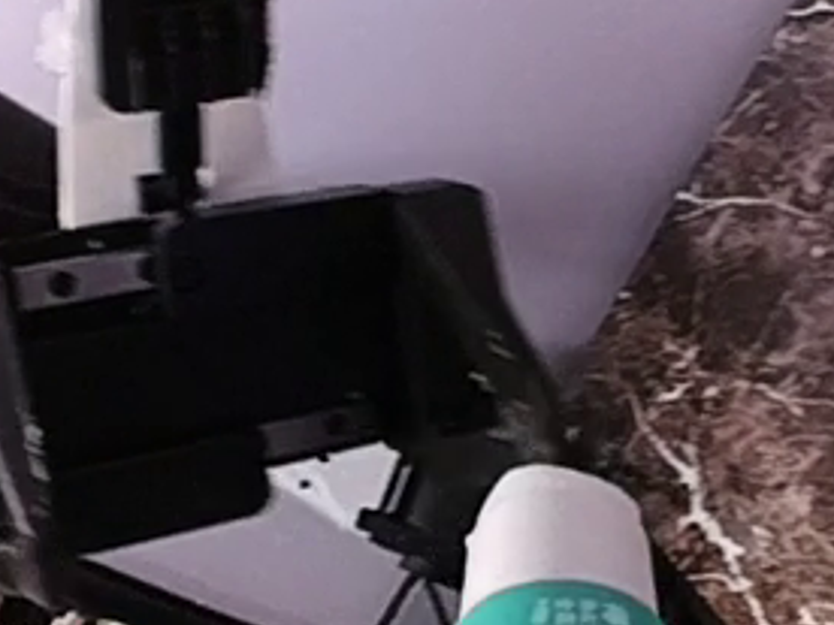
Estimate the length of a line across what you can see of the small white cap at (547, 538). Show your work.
Actual span ~ 2.0 cm
Edge pixels: (470, 541), (645, 535)
Span in pixels = sqrt((645 - 470)**2 + (541 - 535)**2) = 175 px
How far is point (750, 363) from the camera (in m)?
0.595
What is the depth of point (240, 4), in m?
0.194
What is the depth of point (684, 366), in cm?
64.8
